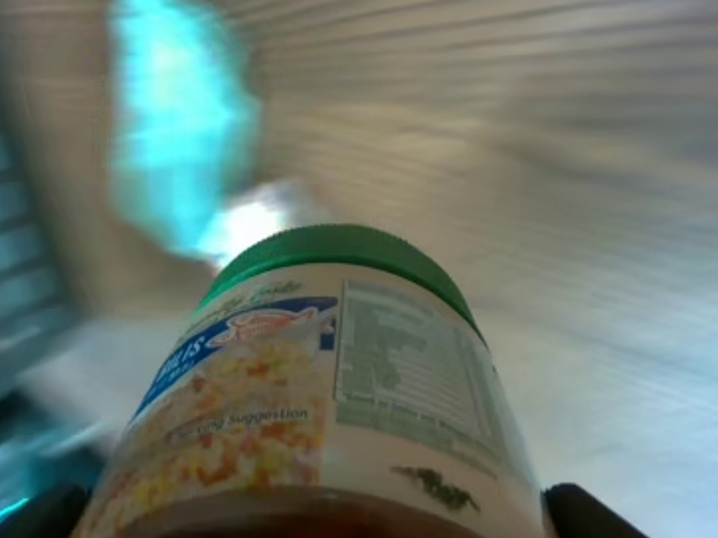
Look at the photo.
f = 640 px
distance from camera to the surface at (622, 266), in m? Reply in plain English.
From the lens, the surface at (622, 266) is about 0.219 m away.

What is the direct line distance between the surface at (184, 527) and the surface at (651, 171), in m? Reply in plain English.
Between the surface at (184, 527) and the surface at (651, 171), the distance is 0.180 m.

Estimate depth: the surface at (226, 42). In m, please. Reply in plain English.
Looking through the camera, the surface at (226, 42) is about 0.294 m away.

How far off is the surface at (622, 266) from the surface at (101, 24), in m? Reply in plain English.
As the crow flies, the surface at (101, 24) to the surface at (622, 266) is 0.313 m.

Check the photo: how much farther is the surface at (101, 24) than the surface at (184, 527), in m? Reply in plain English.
Subtracting the depth of the surface at (184, 527) from that of the surface at (101, 24) gives 0.299 m.

